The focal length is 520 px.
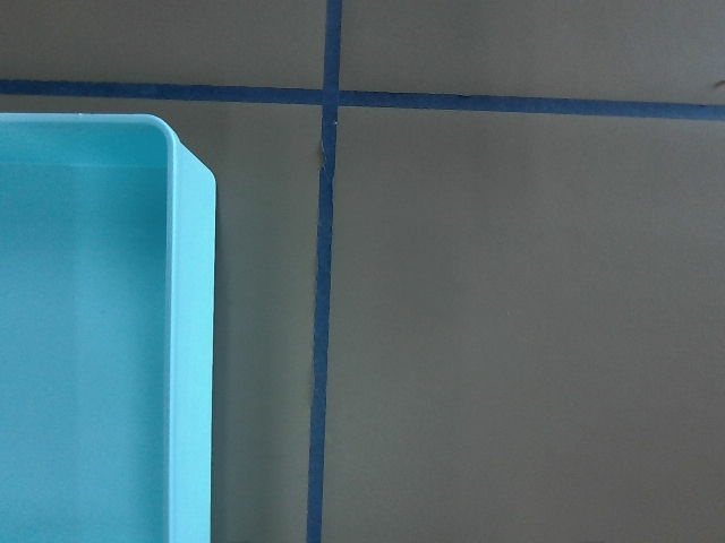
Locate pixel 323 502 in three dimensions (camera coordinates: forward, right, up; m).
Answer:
(0.367, -0.028, -0.163)

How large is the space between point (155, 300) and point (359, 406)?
0.518 feet

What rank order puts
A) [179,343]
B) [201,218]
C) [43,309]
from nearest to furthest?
1. [179,343]
2. [201,218]
3. [43,309]

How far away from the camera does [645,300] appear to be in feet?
1.192

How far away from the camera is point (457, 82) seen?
0.357 m

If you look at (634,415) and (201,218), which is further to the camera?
(634,415)

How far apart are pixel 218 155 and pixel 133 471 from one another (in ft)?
0.740

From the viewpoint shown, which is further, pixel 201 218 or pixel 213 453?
pixel 213 453

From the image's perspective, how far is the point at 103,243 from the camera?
356mm

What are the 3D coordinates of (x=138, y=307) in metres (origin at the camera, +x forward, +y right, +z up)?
(0.357, -0.154, -0.026)

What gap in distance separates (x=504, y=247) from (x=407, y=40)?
6.15 inches

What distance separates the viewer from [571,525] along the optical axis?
1.209 ft

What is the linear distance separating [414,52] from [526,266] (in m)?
0.165

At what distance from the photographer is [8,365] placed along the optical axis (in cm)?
35.9

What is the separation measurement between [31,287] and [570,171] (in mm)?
377

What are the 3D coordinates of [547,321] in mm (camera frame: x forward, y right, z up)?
(363, 127, -36)

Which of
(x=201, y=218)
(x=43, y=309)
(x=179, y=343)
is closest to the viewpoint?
(x=179, y=343)

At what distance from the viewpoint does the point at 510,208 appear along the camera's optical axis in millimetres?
360

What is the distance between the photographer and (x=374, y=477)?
0.366 meters

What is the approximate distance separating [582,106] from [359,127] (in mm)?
153

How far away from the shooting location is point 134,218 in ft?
1.165

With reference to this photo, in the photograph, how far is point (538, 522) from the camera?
368 mm

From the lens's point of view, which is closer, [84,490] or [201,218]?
[201,218]
